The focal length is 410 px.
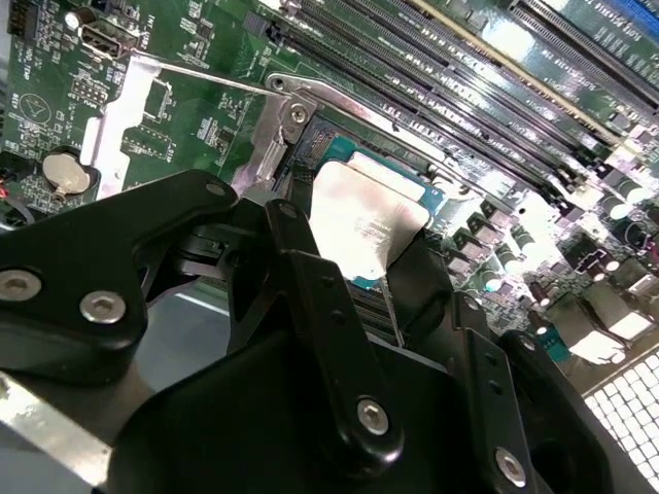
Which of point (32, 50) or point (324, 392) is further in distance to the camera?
point (32, 50)

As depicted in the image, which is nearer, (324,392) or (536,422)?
(324,392)

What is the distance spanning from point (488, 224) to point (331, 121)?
8.9 cm

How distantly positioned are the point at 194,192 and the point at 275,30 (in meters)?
0.07

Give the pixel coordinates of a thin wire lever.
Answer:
(221, 78)

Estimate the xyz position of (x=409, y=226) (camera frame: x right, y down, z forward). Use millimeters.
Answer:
(29, -7, 148)

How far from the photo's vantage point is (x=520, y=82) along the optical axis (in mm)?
158

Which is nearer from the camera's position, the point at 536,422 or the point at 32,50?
the point at 536,422

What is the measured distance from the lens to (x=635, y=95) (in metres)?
0.15

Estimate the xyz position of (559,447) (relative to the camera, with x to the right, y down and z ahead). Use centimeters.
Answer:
(5.1, 4.4, 8.8)

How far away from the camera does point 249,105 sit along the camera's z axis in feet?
0.55

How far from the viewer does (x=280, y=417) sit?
0.206ft

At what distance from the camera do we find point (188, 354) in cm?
19.4

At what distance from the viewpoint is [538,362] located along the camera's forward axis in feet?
0.34

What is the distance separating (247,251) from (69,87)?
0.12 metres

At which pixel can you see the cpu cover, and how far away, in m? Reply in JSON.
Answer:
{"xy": [116, 124], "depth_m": 0.125}

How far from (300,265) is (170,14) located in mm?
120

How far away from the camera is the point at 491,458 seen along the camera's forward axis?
0.07m

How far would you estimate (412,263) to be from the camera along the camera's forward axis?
146 millimetres
